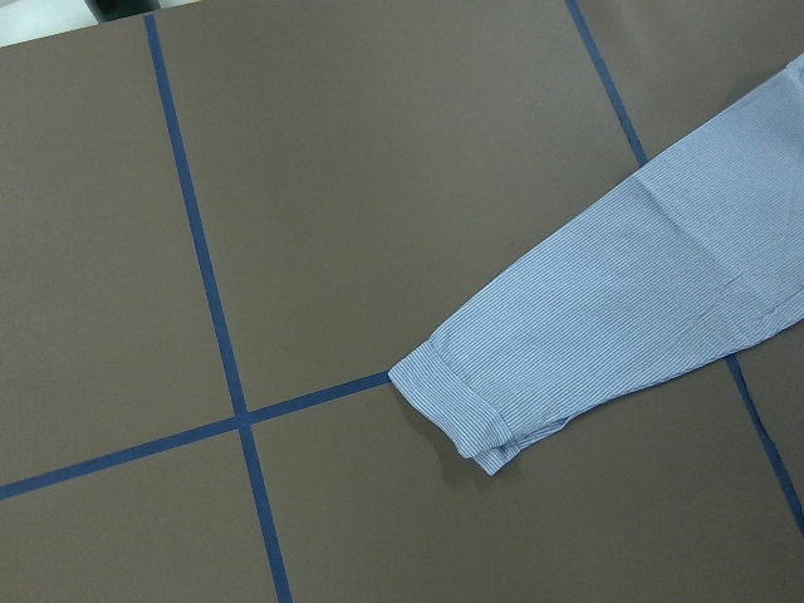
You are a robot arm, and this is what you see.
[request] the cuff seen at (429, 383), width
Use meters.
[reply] ~0.038 m
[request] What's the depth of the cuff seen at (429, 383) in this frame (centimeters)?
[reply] ~47.1 cm
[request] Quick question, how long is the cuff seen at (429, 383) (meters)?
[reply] ~0.113 m
